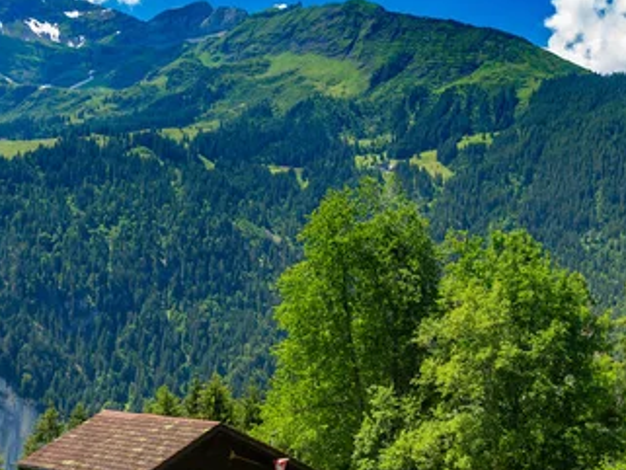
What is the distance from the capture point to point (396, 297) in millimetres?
33525

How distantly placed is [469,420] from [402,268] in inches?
418

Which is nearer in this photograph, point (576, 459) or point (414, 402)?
point (576, 459)

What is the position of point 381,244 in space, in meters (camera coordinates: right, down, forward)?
(3.29, 0.51, 34.00)

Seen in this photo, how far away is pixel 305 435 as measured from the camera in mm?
33115

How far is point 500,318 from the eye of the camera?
81.6ft

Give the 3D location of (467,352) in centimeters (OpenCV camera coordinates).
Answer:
(556, 425, 2538)

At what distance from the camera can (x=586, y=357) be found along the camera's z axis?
26.7 m

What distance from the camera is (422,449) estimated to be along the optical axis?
26.7m

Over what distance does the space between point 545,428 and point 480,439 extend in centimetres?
253

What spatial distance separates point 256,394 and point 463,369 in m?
52.9

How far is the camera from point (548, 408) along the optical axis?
2551 cm

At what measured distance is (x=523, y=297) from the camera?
2570 cm

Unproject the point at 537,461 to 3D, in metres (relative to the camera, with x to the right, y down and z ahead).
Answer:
(8.28, 8.41, 25.63)

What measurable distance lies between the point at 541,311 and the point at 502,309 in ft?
7.47

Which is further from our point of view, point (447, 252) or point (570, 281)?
point (447, 252)

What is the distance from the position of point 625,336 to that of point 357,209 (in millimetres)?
14169

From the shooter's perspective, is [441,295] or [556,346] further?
[441,295]

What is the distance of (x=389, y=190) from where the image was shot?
34782 millimetres

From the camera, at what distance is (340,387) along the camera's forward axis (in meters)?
33.7

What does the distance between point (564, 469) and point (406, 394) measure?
347 inches
